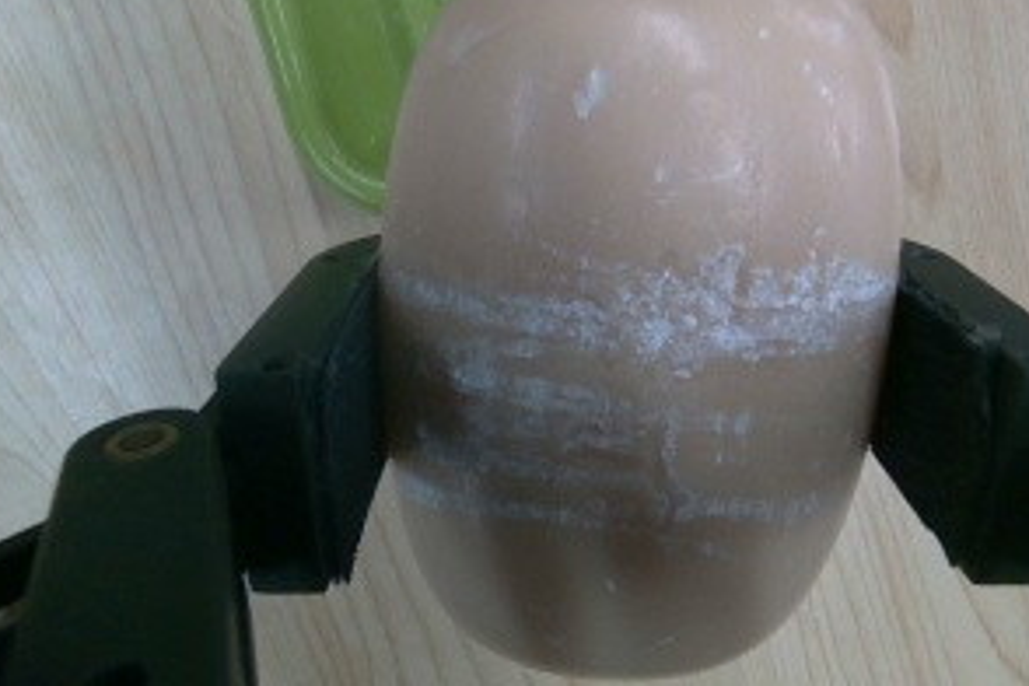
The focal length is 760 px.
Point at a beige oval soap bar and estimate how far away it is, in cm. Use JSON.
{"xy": [645, 239], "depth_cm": 6.2}
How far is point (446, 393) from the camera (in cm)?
7.0
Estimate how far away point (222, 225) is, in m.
0.162
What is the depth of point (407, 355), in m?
0.072
